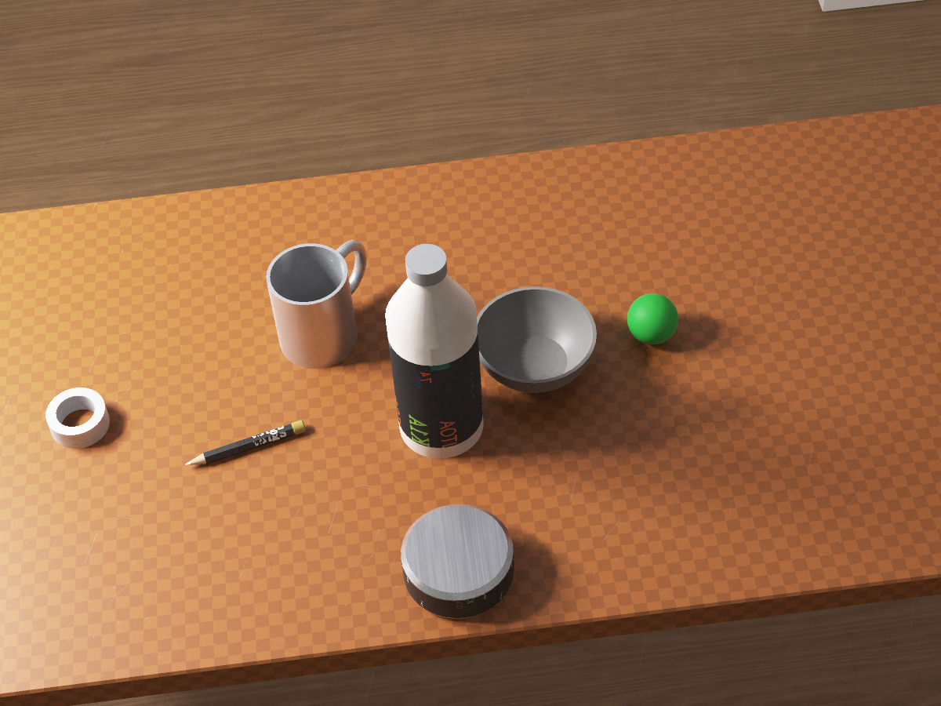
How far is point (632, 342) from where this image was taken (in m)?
1.455

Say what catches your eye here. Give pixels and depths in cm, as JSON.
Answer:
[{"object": "bowl", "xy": [535, 339], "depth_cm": 145.6}, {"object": "mug", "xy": [321, 320], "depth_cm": 140.5}]

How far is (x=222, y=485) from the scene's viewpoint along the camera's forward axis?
1.381 m

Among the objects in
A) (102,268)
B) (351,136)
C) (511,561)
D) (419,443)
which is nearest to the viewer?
(511,561)

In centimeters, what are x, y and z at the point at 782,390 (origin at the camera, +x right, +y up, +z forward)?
(25.7, -3.1, 141.7)

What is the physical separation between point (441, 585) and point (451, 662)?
0.770 m

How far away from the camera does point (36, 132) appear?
2614 mm

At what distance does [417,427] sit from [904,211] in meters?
0.498

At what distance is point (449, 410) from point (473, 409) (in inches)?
1.06

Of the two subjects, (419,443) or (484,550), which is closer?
(484,550)

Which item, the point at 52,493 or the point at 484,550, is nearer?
the point at 484,550

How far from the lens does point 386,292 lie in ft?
4.926

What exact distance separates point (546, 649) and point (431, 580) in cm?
77.9

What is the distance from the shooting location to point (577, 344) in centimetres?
143.9

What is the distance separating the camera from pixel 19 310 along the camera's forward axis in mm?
1507

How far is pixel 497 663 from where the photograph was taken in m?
2.017

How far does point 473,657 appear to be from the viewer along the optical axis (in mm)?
2023

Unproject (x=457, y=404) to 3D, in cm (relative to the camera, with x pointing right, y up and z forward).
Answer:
(-1.0, -4.0, 133.9)
